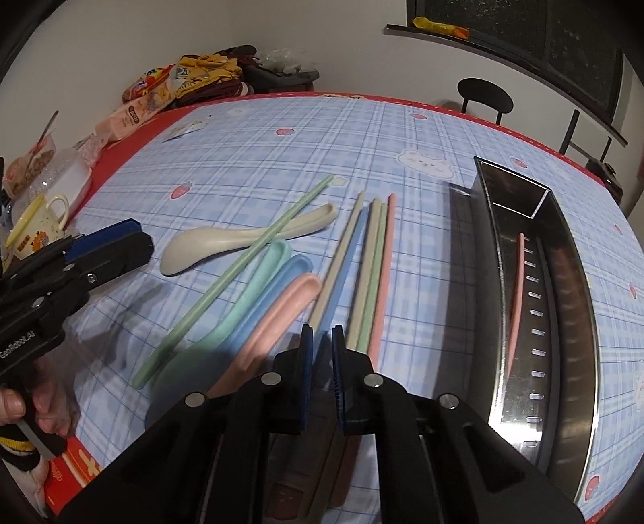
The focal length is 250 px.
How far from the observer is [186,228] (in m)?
0.20

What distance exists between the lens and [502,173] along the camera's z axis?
6.87 inches

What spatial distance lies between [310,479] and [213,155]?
0.34 meters

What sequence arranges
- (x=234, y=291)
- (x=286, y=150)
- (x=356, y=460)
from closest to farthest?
(x=356, y=460)
(x=234, y=291)
(x=286, y=150)

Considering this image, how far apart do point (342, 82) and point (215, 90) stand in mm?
652

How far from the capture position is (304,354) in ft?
0.32

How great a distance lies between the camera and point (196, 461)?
4.6cm

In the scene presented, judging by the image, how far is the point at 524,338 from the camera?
12.3 cm

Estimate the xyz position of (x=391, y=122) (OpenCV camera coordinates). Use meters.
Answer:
(0.107, -0.218, 0.315)

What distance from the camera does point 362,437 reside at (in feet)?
0.34

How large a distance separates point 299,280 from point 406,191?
0.14m

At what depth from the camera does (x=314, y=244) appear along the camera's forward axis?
0.18m

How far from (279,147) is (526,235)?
0.955ft

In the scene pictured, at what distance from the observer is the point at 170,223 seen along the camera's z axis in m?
0.21

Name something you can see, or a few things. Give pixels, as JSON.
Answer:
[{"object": "metal tray", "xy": [564, 282]}]

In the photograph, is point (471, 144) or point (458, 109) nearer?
point (471, 144)

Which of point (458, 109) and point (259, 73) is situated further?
point (458, 109)

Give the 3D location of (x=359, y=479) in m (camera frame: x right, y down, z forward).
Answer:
(0.020, 0.107, 0.090)
